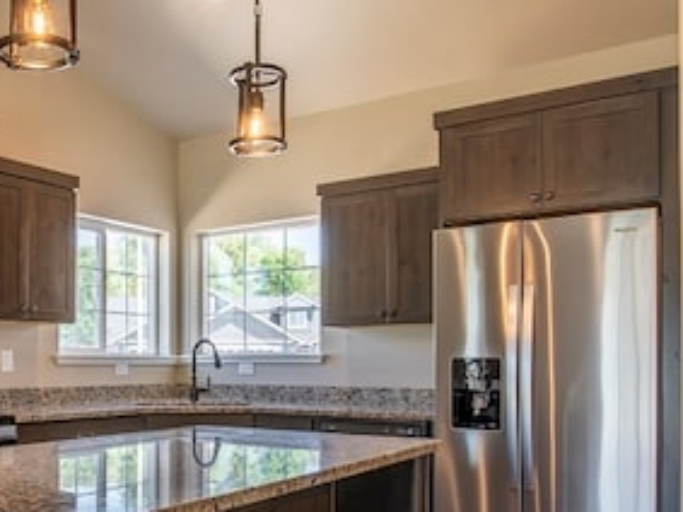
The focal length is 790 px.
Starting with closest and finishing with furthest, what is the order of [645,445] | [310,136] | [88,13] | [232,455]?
[232,455] → [645,445] → [88,13] → [310,136]

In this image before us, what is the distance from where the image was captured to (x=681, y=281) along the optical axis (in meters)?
3.43

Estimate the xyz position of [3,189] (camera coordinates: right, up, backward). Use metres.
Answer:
(-1.75, 0.35, -3.93)

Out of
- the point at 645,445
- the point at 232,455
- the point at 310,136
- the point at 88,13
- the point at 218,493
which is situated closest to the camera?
the point at 218,493

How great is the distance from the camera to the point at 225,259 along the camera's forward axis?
17.7ft

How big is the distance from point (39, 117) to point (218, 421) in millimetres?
2040

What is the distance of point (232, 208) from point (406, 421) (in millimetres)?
2084

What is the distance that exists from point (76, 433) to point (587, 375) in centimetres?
240

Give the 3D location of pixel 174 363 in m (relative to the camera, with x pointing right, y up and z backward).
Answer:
(-1.16, -0.74, -5.35)

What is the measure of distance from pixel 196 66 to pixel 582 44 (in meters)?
2.05

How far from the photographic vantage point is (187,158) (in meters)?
5.58

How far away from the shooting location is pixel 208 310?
5.39m

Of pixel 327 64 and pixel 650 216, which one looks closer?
pixel 650 216

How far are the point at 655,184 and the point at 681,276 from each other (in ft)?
1.33

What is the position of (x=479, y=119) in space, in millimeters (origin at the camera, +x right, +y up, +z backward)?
(599, 606, -3931)

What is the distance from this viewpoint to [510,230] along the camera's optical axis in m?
3.72

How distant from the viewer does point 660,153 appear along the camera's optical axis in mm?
3591

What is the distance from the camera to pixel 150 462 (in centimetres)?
189

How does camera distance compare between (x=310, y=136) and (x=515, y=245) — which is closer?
(x=515, y=245)

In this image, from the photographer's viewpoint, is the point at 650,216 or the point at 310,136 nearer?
the point at 650,216

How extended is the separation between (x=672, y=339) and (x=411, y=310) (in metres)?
1.28

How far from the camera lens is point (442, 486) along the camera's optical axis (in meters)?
3.74

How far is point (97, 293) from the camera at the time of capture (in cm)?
489
